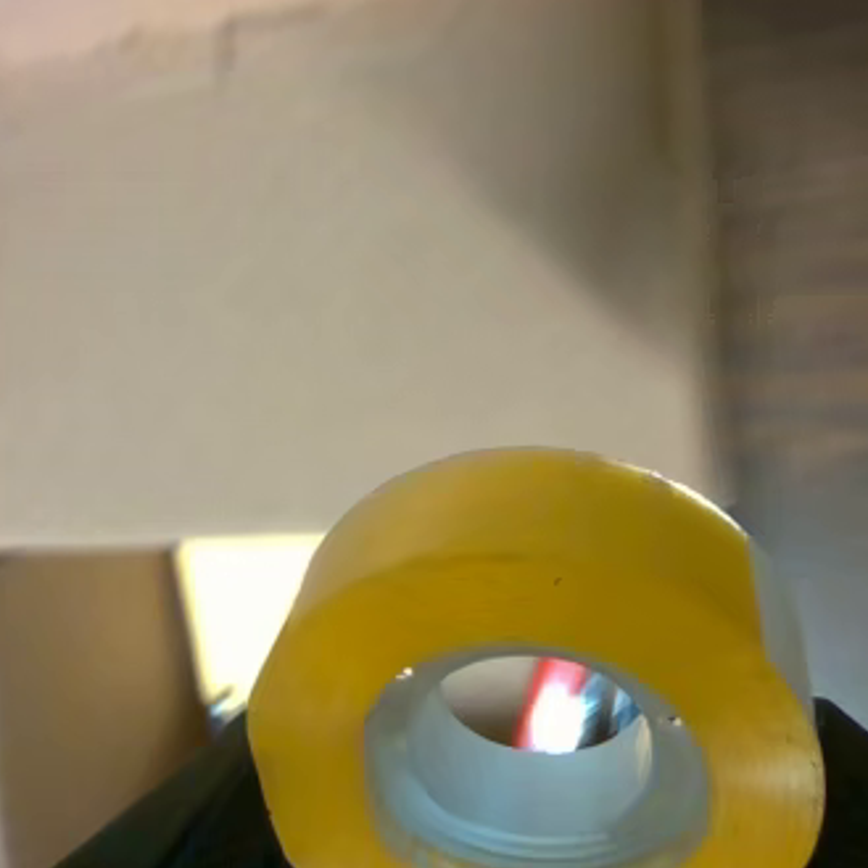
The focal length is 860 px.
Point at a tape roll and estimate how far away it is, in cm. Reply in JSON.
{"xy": [518, 550], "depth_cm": 7.1}
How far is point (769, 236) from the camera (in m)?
0.266
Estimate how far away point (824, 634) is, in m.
0.277
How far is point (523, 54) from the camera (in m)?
0.273
